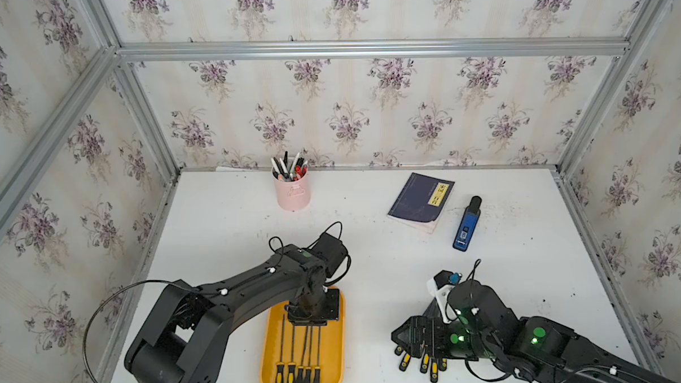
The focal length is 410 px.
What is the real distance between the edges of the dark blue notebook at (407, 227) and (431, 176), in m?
0.194
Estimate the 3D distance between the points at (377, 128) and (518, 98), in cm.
38.7
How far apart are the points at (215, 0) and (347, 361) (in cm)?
83.0
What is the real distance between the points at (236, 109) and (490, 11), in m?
0.675
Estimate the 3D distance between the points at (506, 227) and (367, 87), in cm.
52.4
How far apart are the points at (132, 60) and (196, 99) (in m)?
0.164
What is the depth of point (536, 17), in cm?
94.6
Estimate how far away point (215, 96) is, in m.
1.079
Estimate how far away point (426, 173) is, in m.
1.237
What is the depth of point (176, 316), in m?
0.515
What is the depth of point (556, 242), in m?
1.074
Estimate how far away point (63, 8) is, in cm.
81.1
